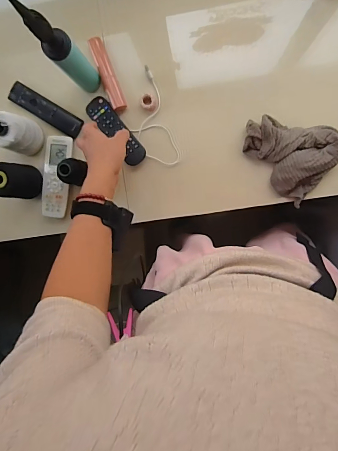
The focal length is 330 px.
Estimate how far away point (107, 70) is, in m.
0.629
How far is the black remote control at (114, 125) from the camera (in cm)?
63.7
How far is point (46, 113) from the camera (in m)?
0.646
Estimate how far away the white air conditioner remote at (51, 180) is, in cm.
65.5
